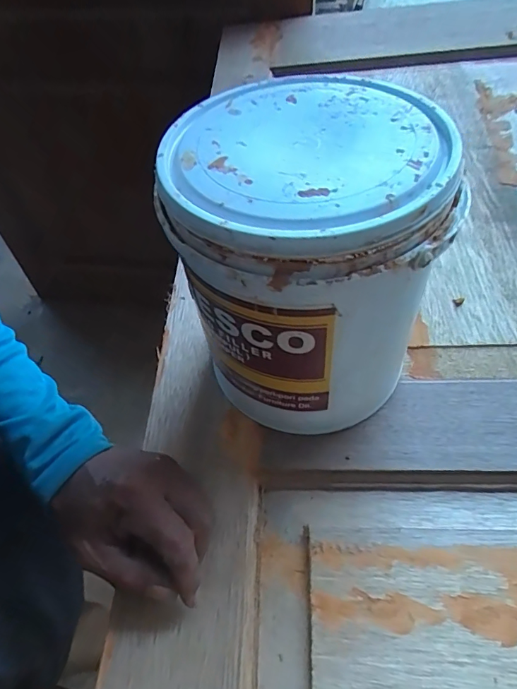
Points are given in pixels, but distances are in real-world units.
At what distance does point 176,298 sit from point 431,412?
0.28 meters

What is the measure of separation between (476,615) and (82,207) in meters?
1.28

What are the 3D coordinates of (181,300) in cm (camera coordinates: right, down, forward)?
(-8.2, -4.7, 48.3)

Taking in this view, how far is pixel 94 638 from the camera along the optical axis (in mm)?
580

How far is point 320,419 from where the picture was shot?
0.36 meters

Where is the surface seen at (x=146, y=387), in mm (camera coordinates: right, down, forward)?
(-437, 169, 1764)

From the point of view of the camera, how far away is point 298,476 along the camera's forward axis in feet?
1.20

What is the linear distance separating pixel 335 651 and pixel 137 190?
3.505ft

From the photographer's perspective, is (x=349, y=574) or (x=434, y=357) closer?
(x=349, y=574)

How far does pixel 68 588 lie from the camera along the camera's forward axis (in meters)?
0.49

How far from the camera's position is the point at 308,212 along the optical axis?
22.4 cm

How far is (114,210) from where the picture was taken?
3.970 feet

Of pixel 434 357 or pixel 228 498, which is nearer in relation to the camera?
pixel 228 498

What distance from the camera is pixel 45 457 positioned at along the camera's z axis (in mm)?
328

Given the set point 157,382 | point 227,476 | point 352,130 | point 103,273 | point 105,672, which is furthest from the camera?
point 103,273

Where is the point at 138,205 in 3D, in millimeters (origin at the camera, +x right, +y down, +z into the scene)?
(-306, -352, 1149)

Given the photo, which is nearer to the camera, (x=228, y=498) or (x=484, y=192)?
(x=228, y=498)

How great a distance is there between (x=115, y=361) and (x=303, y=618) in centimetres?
154.3

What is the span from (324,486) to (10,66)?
119.5 cm

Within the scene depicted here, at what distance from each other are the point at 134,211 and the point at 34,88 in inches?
13.66

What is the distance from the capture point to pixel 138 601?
0.32 meters

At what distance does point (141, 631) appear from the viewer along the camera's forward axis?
311mm

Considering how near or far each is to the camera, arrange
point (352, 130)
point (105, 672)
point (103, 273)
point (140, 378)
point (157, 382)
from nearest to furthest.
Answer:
point (352, 130)
point (105, 672)
point (157, 382)
point (103, 273)
point (140, 378)
